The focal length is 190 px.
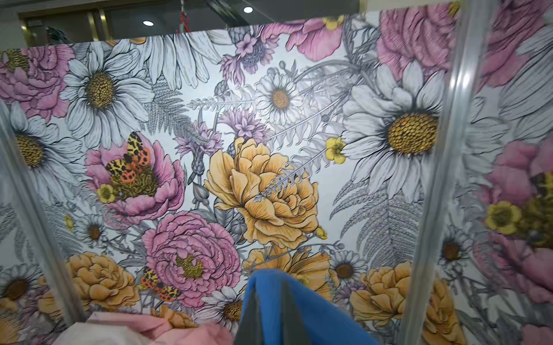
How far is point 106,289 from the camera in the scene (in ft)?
2.369

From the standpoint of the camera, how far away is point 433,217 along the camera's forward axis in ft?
1.639

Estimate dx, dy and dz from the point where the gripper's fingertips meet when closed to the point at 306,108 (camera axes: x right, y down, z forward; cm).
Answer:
(8.9, -22.3, 39.5)

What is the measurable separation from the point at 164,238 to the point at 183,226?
0.276 ft

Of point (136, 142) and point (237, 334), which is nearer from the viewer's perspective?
point (237, 334)

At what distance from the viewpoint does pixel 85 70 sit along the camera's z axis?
1.694ft

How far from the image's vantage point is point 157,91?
1.690ft

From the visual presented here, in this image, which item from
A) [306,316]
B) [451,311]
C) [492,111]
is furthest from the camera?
[451,311]

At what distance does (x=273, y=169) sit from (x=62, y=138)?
24.91 inches

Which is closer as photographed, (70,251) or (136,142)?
(136,142)

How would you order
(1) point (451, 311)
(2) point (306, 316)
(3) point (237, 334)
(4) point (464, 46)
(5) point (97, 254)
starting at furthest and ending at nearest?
(5) point (97, 254)
(1) point (451, 311)
(4) point (464, 46)
(2) point (306, 316)
(3) point (237, 334)

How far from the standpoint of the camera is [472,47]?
1.284ft

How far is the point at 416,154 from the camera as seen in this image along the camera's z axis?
48.7 centimetres

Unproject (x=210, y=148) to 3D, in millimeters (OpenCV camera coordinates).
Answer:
(-170, -87, 543)

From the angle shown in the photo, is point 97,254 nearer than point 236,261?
No

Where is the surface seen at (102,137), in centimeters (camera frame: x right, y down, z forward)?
(-49.0, -12.1, 56.2)

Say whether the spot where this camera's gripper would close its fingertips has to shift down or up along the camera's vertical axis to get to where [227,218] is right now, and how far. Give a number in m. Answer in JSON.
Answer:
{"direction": "down", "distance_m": 0.057}

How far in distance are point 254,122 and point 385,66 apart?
1.084 ft

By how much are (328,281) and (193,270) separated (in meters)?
0.455

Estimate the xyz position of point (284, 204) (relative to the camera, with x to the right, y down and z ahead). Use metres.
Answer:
(0.039, 0.063, 0.566)

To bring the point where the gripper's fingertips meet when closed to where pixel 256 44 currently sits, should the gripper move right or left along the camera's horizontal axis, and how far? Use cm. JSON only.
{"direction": "left", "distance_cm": 3.4}

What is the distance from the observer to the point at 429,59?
0.428m

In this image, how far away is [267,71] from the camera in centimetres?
47.6

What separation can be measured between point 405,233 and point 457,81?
0.368 metres

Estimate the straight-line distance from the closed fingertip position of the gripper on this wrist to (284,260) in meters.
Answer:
0.557

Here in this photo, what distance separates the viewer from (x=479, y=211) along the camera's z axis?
0.403 m

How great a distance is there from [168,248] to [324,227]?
0.513 metres
